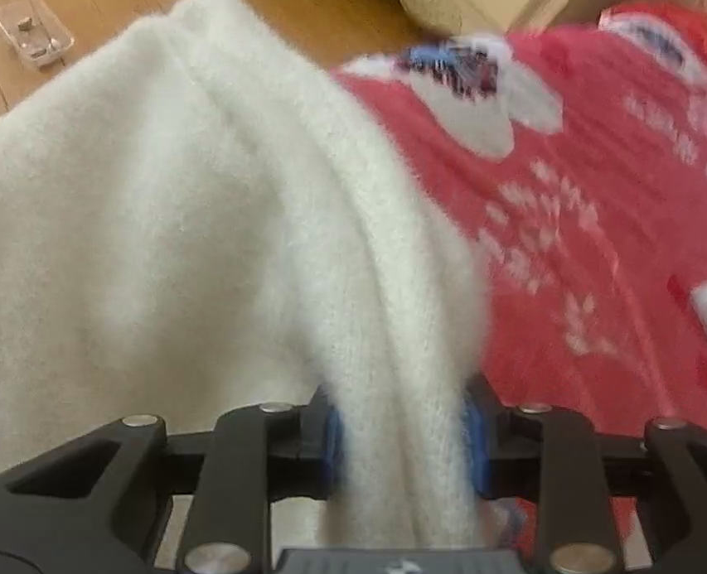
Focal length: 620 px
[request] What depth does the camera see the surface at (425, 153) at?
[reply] 434 mm
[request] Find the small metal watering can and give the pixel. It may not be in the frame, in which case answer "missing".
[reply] missing
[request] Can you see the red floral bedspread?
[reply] Yes
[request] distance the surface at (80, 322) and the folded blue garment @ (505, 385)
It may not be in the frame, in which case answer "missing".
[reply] missing
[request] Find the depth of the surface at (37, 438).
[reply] 172 mm
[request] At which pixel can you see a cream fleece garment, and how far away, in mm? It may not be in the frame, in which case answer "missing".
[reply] (132, 265), 190 mm
